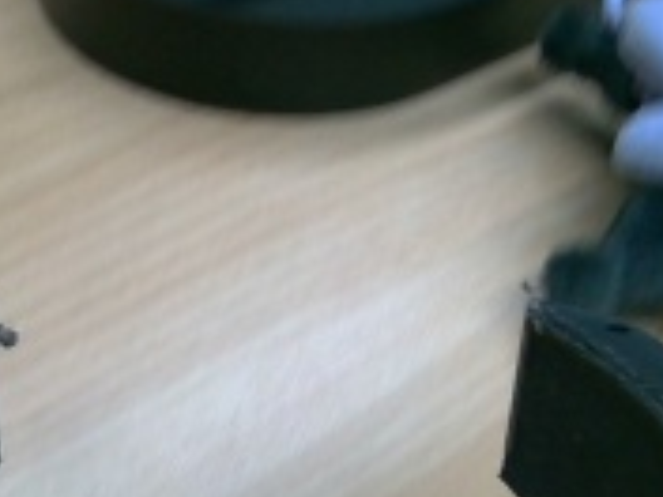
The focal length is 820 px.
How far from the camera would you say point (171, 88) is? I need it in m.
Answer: 0.221
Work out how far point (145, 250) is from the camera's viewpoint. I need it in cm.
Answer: 18.7
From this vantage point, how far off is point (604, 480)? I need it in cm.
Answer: 8.7
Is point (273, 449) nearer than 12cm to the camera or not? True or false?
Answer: False.
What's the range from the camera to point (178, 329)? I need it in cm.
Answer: 17.3
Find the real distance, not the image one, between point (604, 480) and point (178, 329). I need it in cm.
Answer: 10.5
